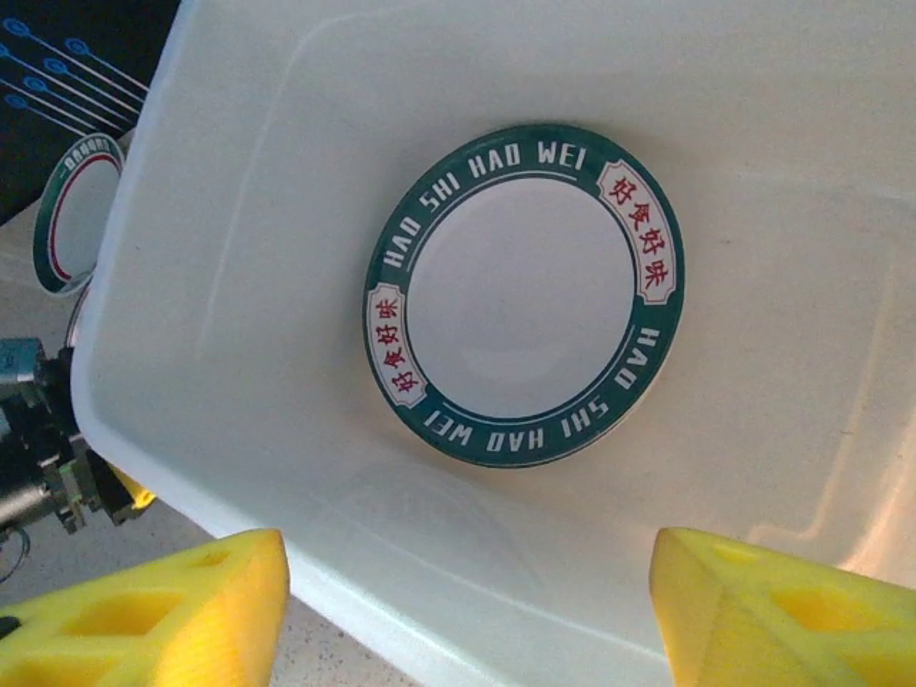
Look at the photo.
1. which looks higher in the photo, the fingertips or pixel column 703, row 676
The fingertips are higher in the photo.
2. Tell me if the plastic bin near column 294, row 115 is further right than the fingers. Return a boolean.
false
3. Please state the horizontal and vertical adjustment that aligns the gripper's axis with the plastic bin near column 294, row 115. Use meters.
Move 0.086 m to the left and 0.054 m up.
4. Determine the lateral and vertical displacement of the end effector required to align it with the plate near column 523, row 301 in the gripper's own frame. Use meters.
The alignment correction needed for the plate near column 523, row 301 in the gripper frame is 0.031 m to the right and 0.038 m down.
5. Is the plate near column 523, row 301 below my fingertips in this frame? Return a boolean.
False.
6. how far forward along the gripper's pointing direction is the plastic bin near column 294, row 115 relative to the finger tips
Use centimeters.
Around 23.6 cm forward.
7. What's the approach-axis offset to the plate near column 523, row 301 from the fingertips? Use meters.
Close to 0.214 m.
